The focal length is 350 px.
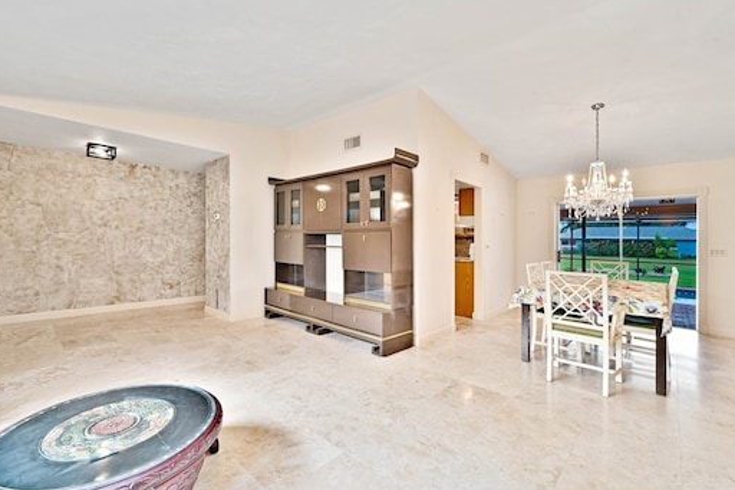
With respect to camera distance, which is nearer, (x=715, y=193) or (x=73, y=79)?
(x=73, y=79)

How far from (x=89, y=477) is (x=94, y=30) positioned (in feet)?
9.63

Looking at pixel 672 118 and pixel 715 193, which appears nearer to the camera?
pixel 672 118

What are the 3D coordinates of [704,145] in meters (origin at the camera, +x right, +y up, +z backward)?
(4.37, 1.30, -4.61)

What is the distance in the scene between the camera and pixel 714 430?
8.13 ft

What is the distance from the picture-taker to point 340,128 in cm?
506

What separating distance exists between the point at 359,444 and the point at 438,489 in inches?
22.3

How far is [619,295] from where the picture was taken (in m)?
3.39

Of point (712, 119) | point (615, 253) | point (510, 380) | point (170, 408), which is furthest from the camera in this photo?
point (615, 253)

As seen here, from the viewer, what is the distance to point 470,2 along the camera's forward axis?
251 centimetres

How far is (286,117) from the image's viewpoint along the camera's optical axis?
5135mm

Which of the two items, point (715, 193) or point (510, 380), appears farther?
point (715, 193)

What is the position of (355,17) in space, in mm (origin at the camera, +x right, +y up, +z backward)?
(-101, 1762, -2652)

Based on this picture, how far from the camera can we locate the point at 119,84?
137 inches

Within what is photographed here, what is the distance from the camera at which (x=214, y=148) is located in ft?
16.9

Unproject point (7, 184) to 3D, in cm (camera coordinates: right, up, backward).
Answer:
(-523, 88, -493)

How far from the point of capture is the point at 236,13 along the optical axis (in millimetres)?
2488

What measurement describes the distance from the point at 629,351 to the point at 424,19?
3849 millimetres

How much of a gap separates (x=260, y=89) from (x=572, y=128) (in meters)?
4.02

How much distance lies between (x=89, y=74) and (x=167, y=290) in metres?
4.21

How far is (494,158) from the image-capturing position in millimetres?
5899

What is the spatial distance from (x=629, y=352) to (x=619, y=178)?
3076 millimetres

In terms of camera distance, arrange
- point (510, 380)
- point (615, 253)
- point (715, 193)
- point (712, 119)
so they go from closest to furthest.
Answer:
point (510, 380) < point (712, 119) < point (715, 193) < point (615, 253)
